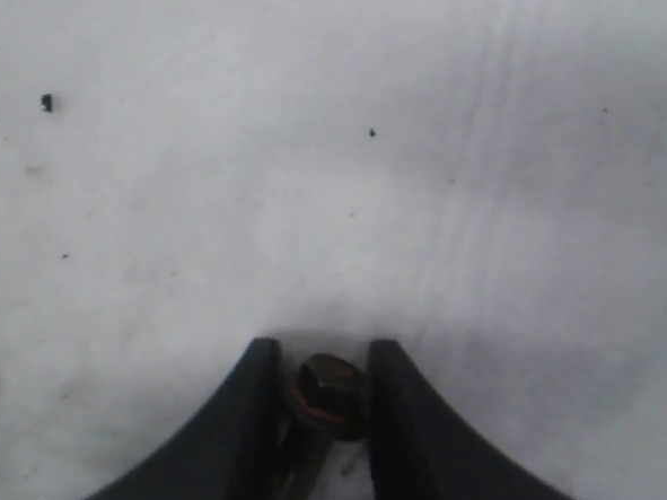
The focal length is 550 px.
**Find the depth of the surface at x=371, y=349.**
It's 4.4 in away.

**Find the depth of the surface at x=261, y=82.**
It's 4.7 in away.

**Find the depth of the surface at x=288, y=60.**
It's 4.7 in away.

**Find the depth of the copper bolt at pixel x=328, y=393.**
It's 4.4 in away.

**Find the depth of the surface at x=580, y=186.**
It's 4.8 in away.

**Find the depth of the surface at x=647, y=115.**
It's 4.7 in away.

